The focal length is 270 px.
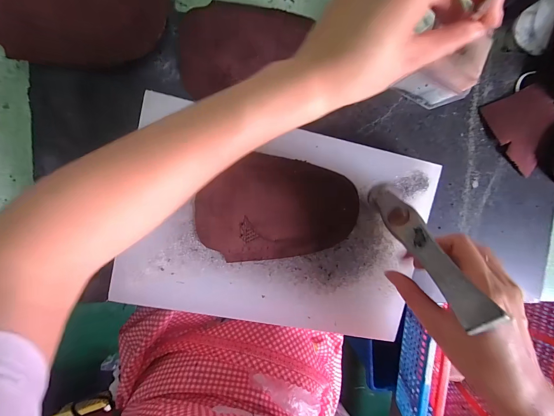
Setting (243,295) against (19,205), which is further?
(243,295)

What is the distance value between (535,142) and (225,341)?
0.452 metres

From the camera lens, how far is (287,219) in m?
0.267

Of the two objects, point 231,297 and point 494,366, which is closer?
point 494,366

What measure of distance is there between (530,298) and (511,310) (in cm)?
22.9

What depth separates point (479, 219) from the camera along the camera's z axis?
33.2 centimetres

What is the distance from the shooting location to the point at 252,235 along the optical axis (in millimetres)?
266

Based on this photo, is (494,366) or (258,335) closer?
(494,366)

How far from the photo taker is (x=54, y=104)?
0.256m

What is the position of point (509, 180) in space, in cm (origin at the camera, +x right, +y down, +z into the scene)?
(28.1, -3.2, 33.1)

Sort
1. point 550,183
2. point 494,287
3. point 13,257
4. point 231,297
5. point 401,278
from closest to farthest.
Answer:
1. point 13,257
2. point 494,287
3. point 401,278
4. point 231,297
5. point 550,183

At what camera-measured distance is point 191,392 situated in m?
0.331

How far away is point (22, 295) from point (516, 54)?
49.2 centimetres

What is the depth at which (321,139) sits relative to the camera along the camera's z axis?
265mm

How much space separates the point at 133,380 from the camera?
1.180 feet

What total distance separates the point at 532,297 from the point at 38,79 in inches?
24.05

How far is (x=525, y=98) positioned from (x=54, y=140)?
1.651ft

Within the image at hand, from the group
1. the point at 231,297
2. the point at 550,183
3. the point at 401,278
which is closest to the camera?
the point at 401,278

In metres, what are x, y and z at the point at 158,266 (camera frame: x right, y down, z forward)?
(-0.113, 0.056, 0.259)

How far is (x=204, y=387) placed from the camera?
332 millimetres

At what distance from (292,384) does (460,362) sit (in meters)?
0.204

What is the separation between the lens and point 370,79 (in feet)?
0.591

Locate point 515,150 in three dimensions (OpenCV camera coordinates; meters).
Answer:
(0.281, -0.067, 0.323)
